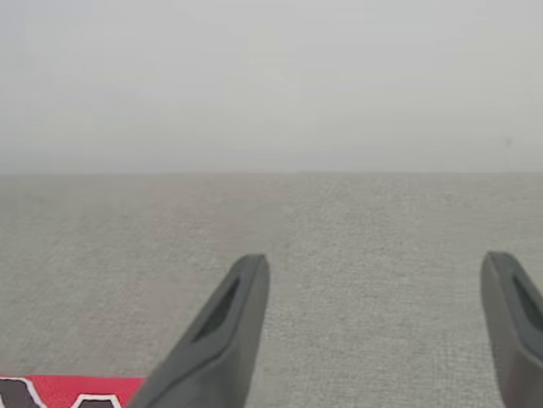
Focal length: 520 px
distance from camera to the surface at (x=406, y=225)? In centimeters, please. 38.0
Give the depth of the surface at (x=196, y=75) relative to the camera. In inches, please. 25.6
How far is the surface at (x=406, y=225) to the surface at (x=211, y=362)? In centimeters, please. 31.7
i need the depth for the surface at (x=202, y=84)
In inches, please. 25.7
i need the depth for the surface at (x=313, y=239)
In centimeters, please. 38.1
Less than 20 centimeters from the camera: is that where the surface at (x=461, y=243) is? No.
